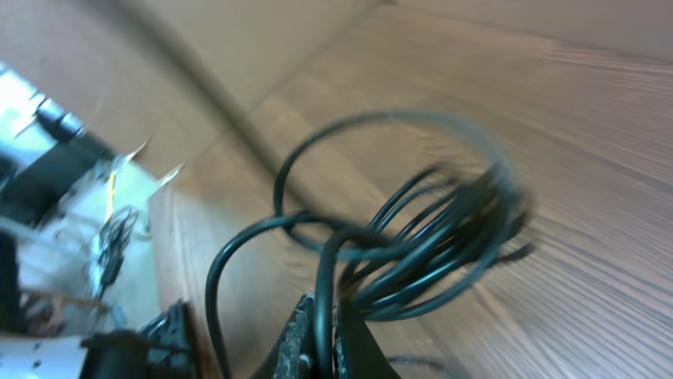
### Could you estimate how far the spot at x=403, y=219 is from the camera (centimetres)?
47.8 centimetres

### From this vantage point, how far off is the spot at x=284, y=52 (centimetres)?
85.8 centimetres

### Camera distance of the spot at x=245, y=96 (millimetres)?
870 millimetres

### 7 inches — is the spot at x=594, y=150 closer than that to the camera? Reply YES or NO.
NO

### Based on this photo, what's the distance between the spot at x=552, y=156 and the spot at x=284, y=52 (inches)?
26.0 inches

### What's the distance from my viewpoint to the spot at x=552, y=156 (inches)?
17.0 inches

